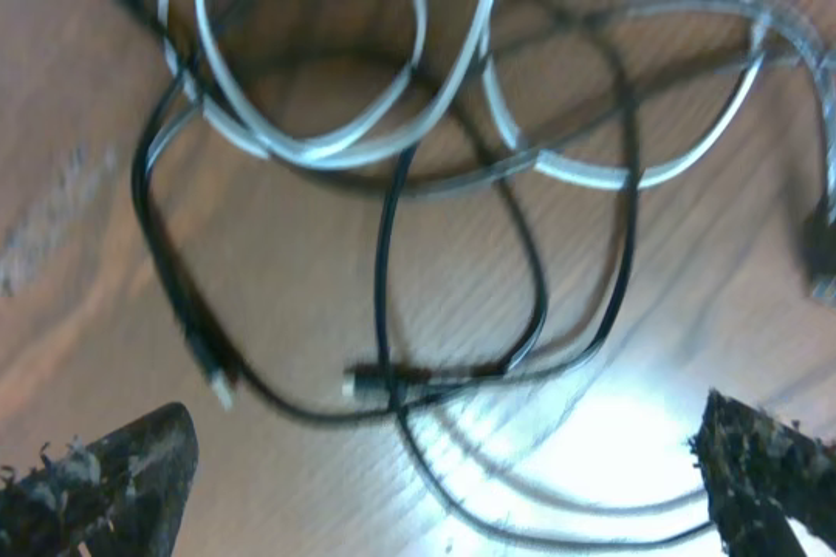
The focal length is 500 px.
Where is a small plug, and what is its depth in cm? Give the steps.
Position in the image: (832, 234)
Endpoints: (830, 206), (830, 307)
Apparent size = 307 - 206 = 101 px
Real size ~ 3.9 cm
Depth = focal length * real size / apparent size = 500 * 3.9 / 101 = 19.3 cm
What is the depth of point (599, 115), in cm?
19.3
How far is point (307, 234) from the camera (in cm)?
20.6
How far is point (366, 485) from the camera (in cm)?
22.3
